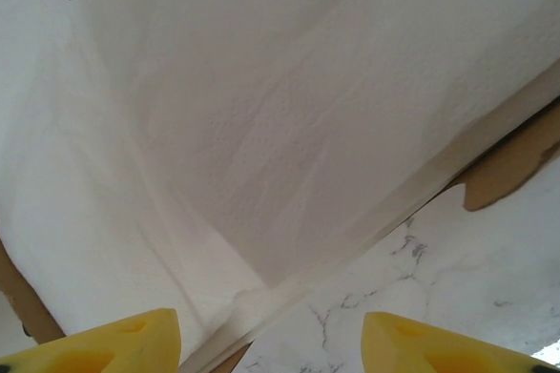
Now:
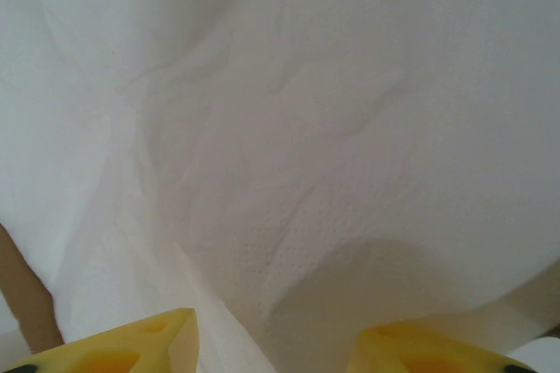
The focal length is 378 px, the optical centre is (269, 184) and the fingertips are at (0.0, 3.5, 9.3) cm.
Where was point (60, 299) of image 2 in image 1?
[0, 207]
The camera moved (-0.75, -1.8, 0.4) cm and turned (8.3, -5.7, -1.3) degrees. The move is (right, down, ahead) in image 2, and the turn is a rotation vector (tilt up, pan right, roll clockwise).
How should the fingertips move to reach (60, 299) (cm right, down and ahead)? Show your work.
In image 1: (0, 207)
Lens distortion: small
Corrected for the turn = (0, 207) rotated by (-8.3, 5.7, 1.3) degrees = (48, 254)
Parallax in y = 254 - 299 = -45 px
Pixels from centre = 254 - 184 = 70 px
Depth = (focal length * move down - pixels from centre * move ahead) / parallax = (378 * (-1.8) - 70 * 0.4) / (-45) = (-680.4 - 28) / (-45) = -708.4 / (-45) = 15.7 cm
Right of the camera = (x - centre x) * depth / focal length = (60 - 269) * 15.7 / 378 = -8.7 cm
Down from the camera = (y - centre y) * depth / focal length = (299 - 184) * 15.7 / 378 = 4.8 cm
Offset = (right, down, depth) - fingertips = (-8.7, 4.8, 15.7) - (0.0, 3.5, 9.3) = (-8.7, 1.3, 6.4) cm
Between the fingers? no
